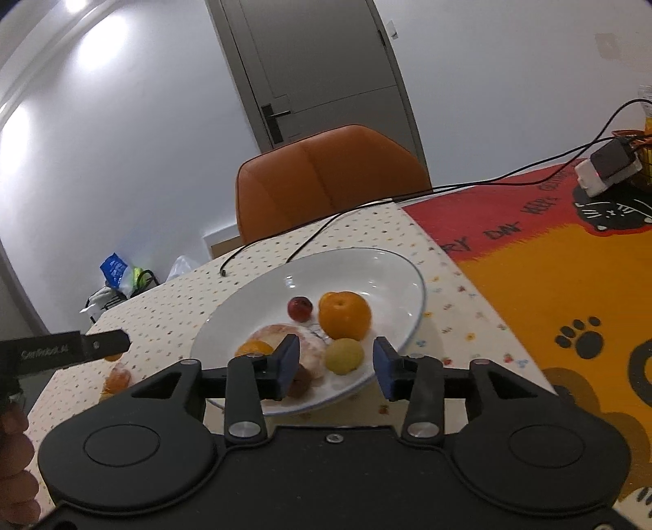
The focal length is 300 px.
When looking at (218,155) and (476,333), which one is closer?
(476,333)

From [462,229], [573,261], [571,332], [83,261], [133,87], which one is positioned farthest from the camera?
[83,261]

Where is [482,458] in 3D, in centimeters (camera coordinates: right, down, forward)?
(2.8, 3.5, 4.4)

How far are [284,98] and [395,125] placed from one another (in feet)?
2.058

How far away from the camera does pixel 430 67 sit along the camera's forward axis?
42.36 inches

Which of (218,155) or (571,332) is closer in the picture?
(571,332)

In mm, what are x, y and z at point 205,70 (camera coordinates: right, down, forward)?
(-717, -1105, 1309)

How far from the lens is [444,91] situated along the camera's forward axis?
1.072 meters

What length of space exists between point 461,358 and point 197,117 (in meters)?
1.755

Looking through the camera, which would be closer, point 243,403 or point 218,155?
point 243,403

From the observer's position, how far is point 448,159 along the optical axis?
53.01 inches

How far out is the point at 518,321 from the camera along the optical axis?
0.203 metres

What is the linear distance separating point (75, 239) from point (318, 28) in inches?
83.33

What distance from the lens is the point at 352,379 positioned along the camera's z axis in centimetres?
20.2

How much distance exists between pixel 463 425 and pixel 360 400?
0.235 ft

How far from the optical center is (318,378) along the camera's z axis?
208mm

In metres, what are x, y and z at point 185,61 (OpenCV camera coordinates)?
(-0.845, -1.173, 1.264)

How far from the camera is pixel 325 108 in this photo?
1.478 meters

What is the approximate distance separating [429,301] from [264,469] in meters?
0.231

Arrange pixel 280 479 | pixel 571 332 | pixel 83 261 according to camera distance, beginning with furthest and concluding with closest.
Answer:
1. pixel 83 261
2. pixel 571 332
3. pixel 280 479

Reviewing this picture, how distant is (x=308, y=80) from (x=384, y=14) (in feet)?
1.907

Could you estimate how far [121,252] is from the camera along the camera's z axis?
5.516 ft

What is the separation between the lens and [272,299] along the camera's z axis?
12.31 inches
